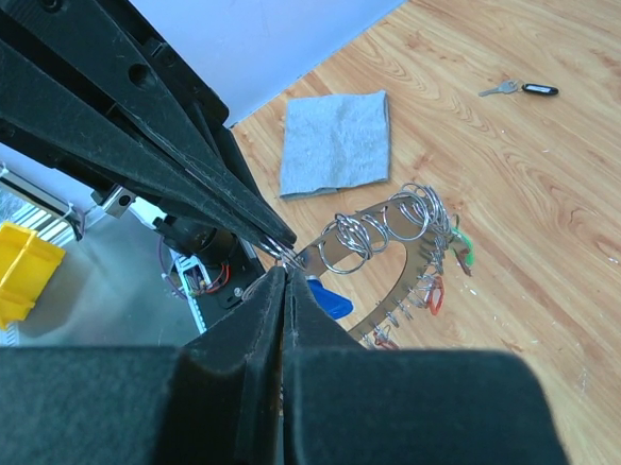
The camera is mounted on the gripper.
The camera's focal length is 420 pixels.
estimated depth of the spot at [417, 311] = 51.6 cm.
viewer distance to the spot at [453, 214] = 55.7 cm.
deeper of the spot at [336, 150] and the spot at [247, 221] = The spot at [336, 150].
